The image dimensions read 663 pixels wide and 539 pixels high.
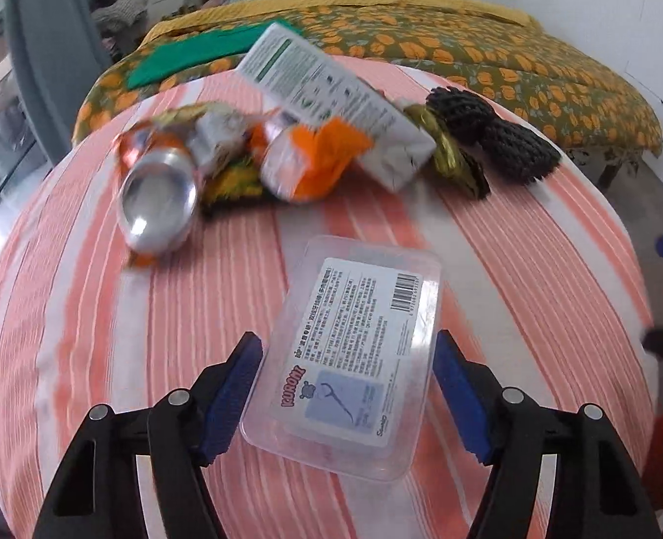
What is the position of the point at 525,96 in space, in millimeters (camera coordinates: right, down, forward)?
(382, -345, 431)

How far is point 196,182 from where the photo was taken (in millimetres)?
147

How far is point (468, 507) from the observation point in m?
0.085

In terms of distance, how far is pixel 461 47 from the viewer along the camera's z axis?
423 mm

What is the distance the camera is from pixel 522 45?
0.541m

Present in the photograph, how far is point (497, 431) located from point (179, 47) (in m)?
0.766

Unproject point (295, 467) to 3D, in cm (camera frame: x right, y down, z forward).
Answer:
(-1.6, 8.0, 10.2)

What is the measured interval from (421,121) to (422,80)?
0.686 feet

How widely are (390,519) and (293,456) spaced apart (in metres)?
0.048

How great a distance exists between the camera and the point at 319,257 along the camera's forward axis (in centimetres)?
15.7

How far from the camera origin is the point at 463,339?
0.429 ft

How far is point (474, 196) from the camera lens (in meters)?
0.183

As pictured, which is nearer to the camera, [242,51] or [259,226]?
[259,226]

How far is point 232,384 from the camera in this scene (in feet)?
0.282

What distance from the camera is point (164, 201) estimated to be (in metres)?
0.142

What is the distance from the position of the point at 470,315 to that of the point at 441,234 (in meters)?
0.054

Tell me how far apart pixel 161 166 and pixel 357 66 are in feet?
1.077

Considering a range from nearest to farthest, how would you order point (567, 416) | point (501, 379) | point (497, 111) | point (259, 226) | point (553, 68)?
1. point (567, 416)
2. point (501, 379)
3. point (259, 226)
4. point (497, 111)
5. point (553, 68)

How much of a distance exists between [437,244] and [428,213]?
26 mm

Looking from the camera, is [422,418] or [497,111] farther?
[497,111]

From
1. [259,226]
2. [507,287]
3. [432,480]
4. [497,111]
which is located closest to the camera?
[432,480]

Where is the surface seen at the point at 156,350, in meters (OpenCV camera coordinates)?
(-0.091, 0.042, 0.133)

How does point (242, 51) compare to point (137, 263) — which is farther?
point (242, 51)
